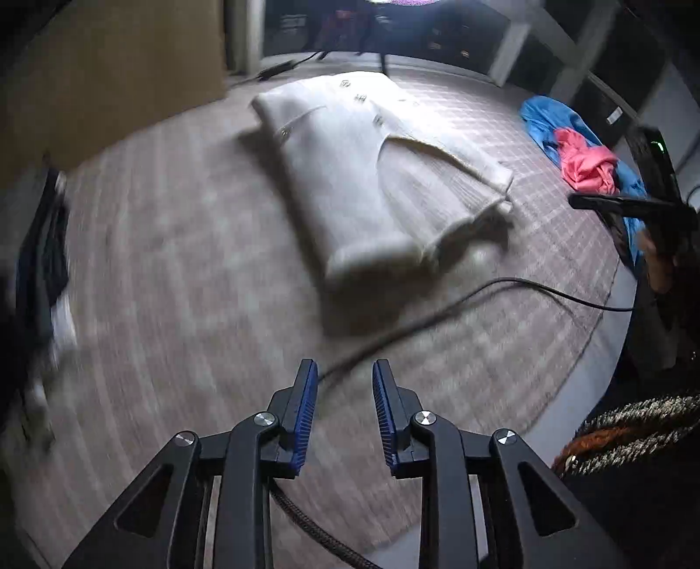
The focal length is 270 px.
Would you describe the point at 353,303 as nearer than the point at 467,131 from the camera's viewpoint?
Yes

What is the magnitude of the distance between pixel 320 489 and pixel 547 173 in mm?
532

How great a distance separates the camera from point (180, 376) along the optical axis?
0.479ft

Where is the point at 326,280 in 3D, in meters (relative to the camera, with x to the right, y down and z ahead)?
(-0.014, -0.008, 0.183)

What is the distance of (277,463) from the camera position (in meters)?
0.064

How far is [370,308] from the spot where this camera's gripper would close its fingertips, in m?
0.062

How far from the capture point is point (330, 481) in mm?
133

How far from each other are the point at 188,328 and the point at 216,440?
11.4cm

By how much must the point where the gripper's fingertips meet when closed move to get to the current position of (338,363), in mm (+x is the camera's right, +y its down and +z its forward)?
(-5, 10, 35)

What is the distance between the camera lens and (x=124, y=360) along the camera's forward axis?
140mm

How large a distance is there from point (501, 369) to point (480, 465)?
0.454 feet

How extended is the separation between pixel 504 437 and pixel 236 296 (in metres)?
0.172

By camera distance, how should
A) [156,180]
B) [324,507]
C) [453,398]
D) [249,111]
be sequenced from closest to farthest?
1. [324,507]
2. [453,398]
3. [156,180]
4. [249,111]

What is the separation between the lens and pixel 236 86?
0.316 metres

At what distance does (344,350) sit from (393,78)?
517 millimetres

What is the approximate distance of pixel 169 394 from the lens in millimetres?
139

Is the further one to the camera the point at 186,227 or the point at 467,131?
the point at 467,131

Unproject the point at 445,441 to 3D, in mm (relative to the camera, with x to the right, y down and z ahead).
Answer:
(29, 43, 66)

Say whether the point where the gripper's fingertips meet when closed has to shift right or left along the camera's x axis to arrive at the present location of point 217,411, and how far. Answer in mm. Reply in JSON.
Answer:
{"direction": "left", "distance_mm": 80}

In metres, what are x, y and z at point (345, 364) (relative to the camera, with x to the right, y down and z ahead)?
(-0.001, 0.046, 0.166)

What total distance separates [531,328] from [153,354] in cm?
30.0

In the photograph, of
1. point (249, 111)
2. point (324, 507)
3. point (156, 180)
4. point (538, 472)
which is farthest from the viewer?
point (249, 111)

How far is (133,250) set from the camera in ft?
0.578

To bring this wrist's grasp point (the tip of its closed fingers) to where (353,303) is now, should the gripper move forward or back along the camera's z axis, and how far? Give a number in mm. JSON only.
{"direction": "forward", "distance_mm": 55}

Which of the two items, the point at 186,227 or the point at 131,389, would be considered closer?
the point at 131,389

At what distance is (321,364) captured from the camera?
0.164 m

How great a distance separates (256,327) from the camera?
0.554 ft
